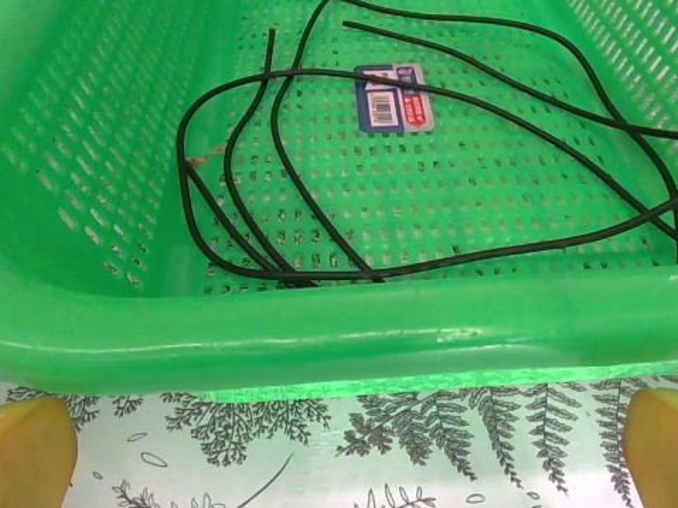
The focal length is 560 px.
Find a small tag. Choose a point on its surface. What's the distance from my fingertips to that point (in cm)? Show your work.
Where the fingertips would meet: at (349, 422), depth: about 9.3 cm
Small tag: at (387, 109), depth: about 26.4 cm
Forward = object depth - fingertip depth = 26.4 - 9.3 = 17.1 cm
Right of the fingertips: about 2.0 cm
Down from the fingertips: about -8.4 cm
Straight-line distance = sqrt(forward^2 + right^2 + down^2) = sqrt(17.1^2 + 2.0^2 + (-8.4)^2) = 19.2 cm
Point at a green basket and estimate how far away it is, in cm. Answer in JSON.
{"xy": [44, 227], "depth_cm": 14.1}
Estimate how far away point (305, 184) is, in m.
0.234
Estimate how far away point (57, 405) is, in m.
0.090
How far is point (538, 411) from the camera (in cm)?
17.2
